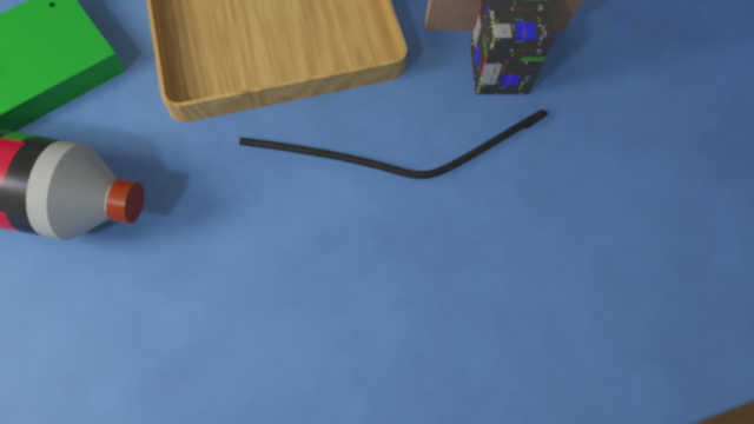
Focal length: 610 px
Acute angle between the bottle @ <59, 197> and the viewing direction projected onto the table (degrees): 84
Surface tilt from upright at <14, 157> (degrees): 83
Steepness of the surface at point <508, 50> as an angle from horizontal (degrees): 90
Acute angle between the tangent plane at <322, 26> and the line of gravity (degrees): 90
